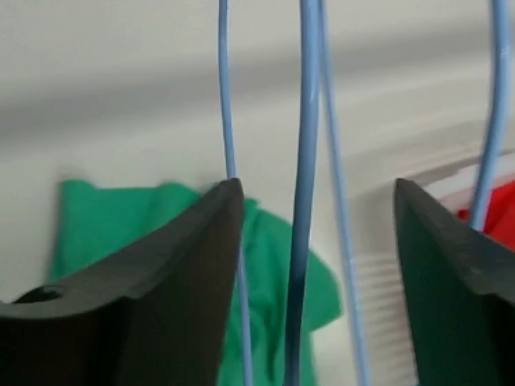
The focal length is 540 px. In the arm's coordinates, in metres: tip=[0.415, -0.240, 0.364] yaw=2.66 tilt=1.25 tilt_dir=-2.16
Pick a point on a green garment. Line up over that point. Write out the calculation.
Green garment: pixel (101, 219)
Going straight down, the gripper lands at: (197, 279)
Offset right in the picture: about -0.084 m
Offset up in the picture: about 0.045 m
Picture right, in the arm's axes = (cos(yaw), sin(yaw)) = (cos(2.66), sin(2.66)) = (-0.886, 0.463)
Picture up, in the arm's axes = (-sin(yaw), cos(yaw)) = (-0.463, -0.886)
Move = offset right * picture right + offset up * picture up = -0.084 * (-0.886, 0.463) + 0.045 * (-0.463, -0.886) = (0.054, -0.079) m
New position = tip + move = (0.415, -0.240) + (0.054, -0.079) = (0.469, -0.319) m
Distance to move = sqrt(0.054^2 + (-0.079)^2) = 0.096 m
Lined up already (within 0.02 m)? 0.096 >= 0.02, so no
